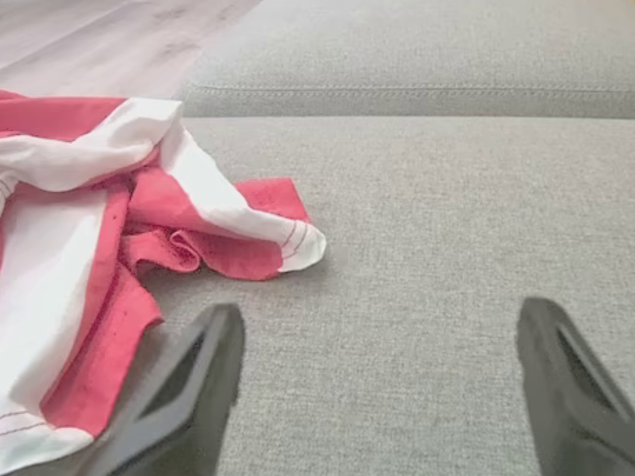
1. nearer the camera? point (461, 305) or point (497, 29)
Point (461, 305).
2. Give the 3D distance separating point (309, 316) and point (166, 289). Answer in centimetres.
6.3 cm.
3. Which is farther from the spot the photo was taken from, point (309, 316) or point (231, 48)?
Point (231, 48).
